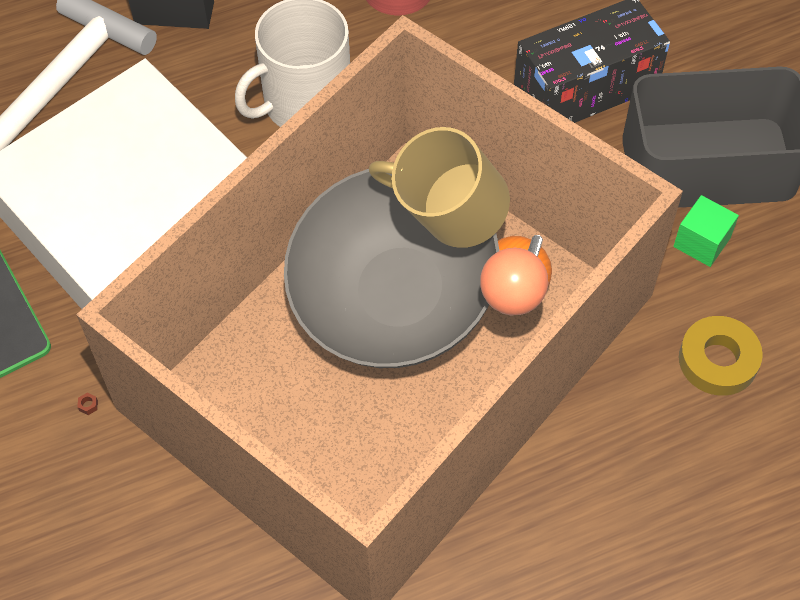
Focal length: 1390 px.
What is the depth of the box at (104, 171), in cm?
131.3
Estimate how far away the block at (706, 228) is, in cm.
131.8
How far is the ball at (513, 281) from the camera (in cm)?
114.1
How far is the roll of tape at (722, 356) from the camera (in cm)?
121.6
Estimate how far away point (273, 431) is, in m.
1.218
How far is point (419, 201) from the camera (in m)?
1.218
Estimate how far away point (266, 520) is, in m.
1.141
